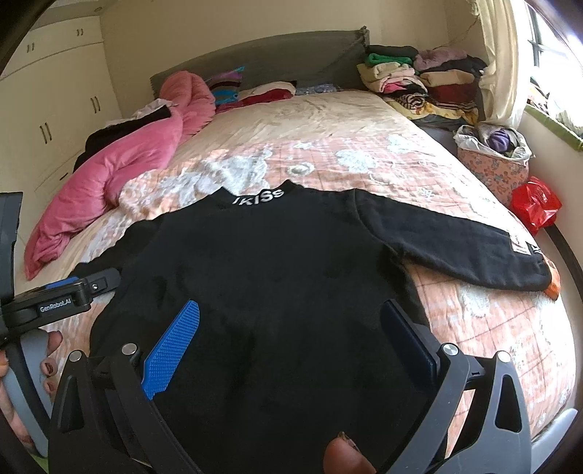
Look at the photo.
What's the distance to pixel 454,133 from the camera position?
1078 mm
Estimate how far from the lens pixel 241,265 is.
283 mm
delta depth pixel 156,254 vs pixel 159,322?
97 mm
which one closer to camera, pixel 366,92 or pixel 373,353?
pixel 373,353
